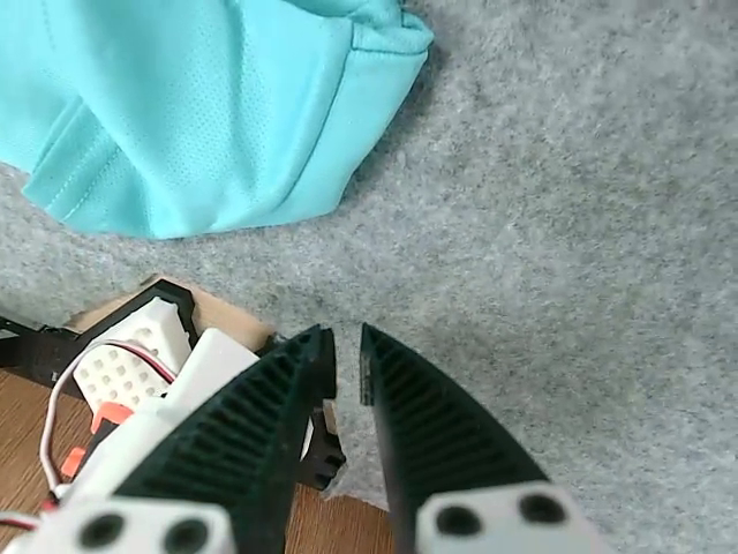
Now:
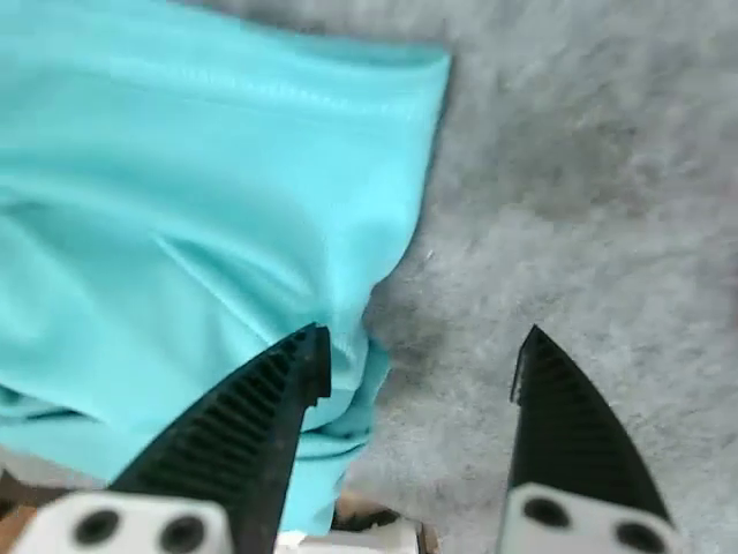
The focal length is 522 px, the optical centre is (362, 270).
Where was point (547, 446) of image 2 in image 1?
on the gripper
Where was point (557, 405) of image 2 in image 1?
on the gripper
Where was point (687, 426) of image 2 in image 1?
[582, 178]
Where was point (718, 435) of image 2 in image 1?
[624, 199]
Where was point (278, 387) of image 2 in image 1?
on the gripper
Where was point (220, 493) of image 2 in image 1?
on the gripper
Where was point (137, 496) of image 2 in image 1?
on the gripper
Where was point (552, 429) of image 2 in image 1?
on the gripper
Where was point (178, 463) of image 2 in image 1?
on the gripper
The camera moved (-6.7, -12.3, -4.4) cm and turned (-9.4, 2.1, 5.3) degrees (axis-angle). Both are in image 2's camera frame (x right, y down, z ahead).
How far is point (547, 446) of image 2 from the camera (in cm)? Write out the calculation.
In image 1: it moves with the camera, so can't triangulate
Estimated depth ≈ 9.0 cm
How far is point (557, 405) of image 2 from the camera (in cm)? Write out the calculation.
In image 1: it moves with the camera, so can't triangulate
Estimated depth ≈ 10.0 cm
